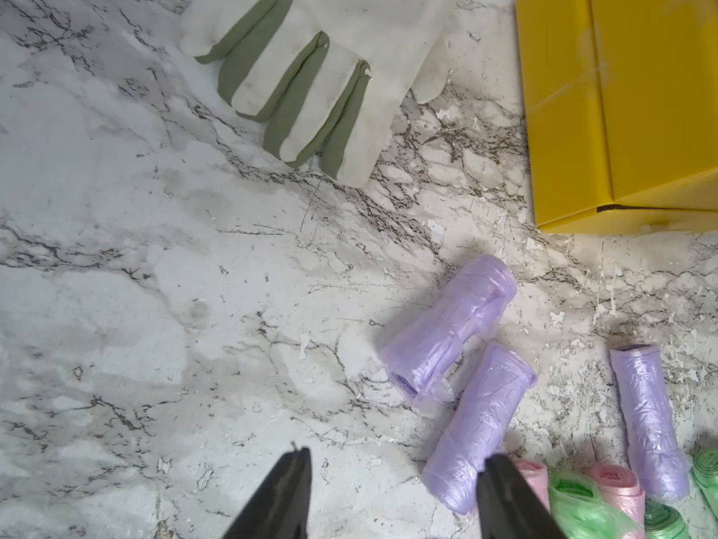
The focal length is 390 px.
Which way, left or right, is the wrong direction to pan the camera to centre the purple roll seen at (472,438)?
left
To drag the purple roll seen at (472,438) toward the centre of the photo, which way should it be pulled, right or left?
left
Splitting the photo into two halves along a vertical line through the gripper, is the pink roll seen at (618,483) missing from the left or right part?
left
Once the photo is flipped top to bottom, which side of the frame holds the pink roll seen at (618,483), left or right?
right
